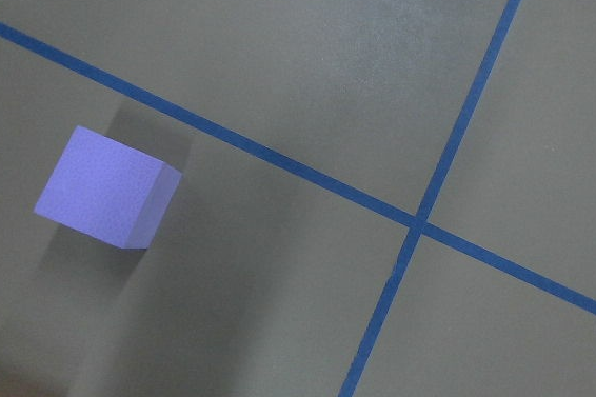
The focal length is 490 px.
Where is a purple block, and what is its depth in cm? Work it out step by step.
Pixel: (108, 191)
Edge pixels: (55, 168), (162, 214)
Apparent size = √((162 - 55)² + (214 - 168)²) = 116 px
Actual size ≈ 7.7 cm
Depth = focal length × actual size / apparent size = 490 × 7.7 / 116 = 32.5 cm
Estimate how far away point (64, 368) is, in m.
0.35
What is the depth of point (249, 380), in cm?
35.6
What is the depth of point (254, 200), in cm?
37.4
